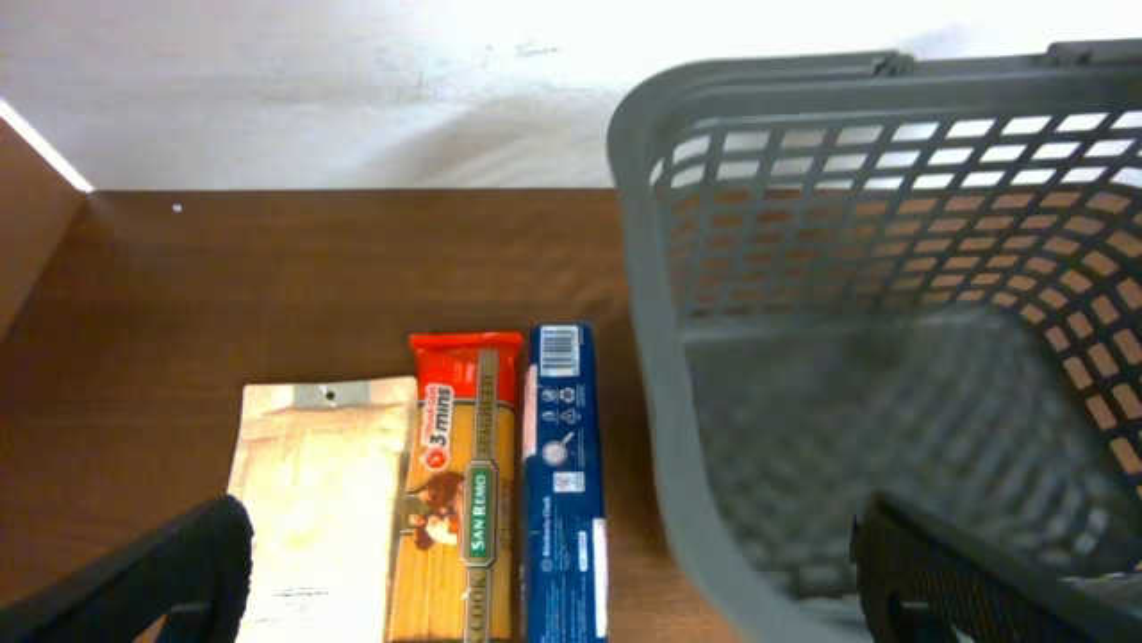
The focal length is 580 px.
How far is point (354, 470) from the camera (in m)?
0.472
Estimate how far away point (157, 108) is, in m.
0.561
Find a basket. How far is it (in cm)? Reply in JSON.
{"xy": [921, 331], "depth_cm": 53.0}
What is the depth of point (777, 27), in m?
0.498
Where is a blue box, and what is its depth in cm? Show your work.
Pixel: (564, 526)
Edges: (523, 483), (600, 483)
Apparent span = 600 - 523 = 77 px
Real span ≈ 5.5 cm
Distance from the camera = focal length × real span / apparent span = 580 × 5.5 / 77 = 41.4 cm
